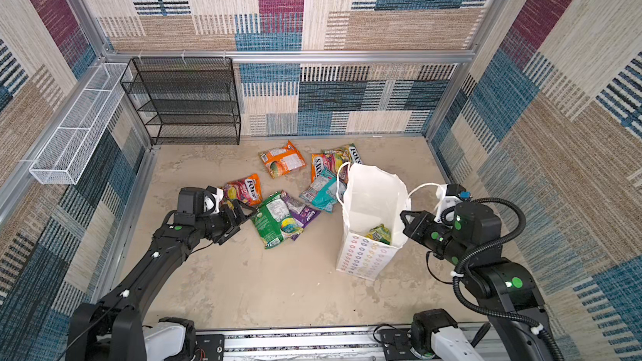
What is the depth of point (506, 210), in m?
0.866
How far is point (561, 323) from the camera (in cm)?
70.6
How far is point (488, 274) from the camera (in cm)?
45.9
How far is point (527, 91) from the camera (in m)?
0.782
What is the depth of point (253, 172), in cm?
114.5
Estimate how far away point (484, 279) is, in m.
0.464
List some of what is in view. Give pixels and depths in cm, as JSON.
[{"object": "orange snack bag", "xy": [281, 161], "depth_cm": 111.7}]
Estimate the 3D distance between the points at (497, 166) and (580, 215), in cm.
27.4
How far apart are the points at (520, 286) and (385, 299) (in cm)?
43.4
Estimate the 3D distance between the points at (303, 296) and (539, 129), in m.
0.761
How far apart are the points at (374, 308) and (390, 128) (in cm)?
75.5
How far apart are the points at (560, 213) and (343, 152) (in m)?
0.621
